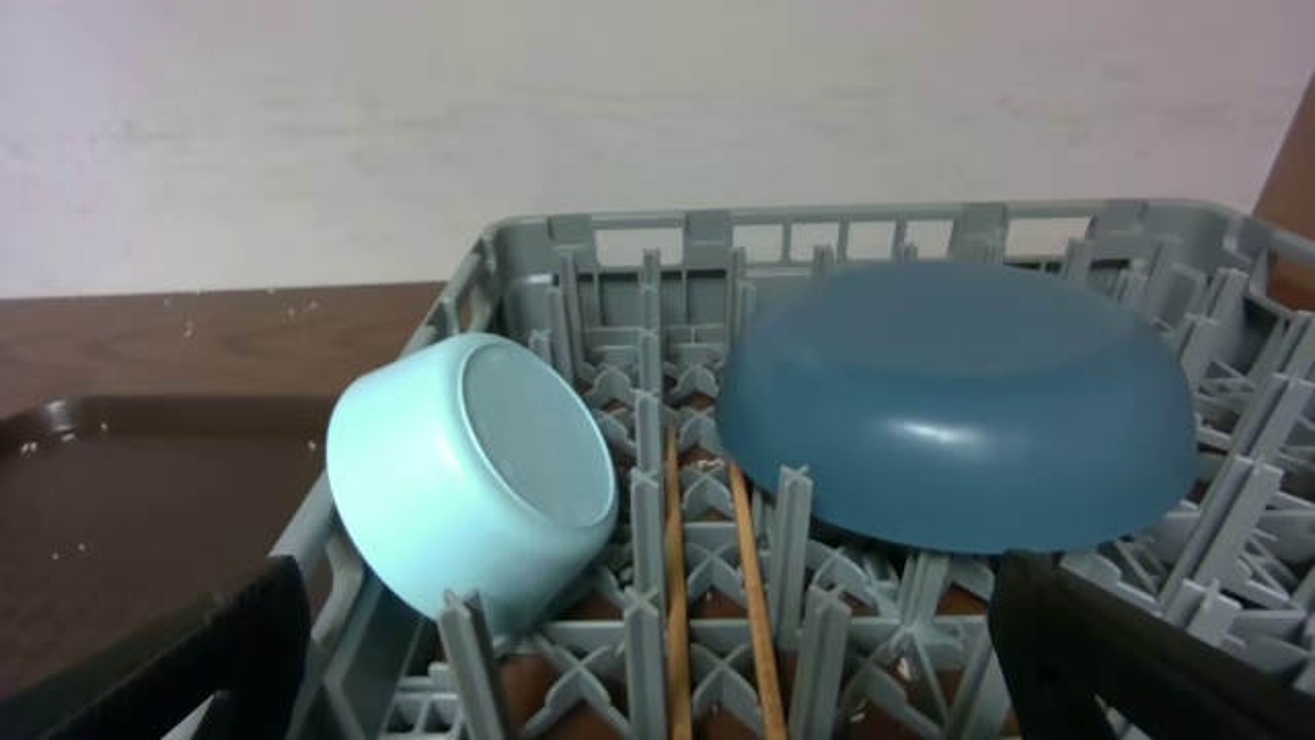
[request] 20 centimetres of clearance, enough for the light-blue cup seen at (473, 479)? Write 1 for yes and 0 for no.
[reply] 1
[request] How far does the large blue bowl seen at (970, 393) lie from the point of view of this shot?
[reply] 23.6 centimetres.
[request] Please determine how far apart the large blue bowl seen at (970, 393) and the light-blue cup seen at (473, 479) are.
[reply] 17.4 centimetres.
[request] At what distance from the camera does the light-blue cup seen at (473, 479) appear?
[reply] 21.6 centimetres.
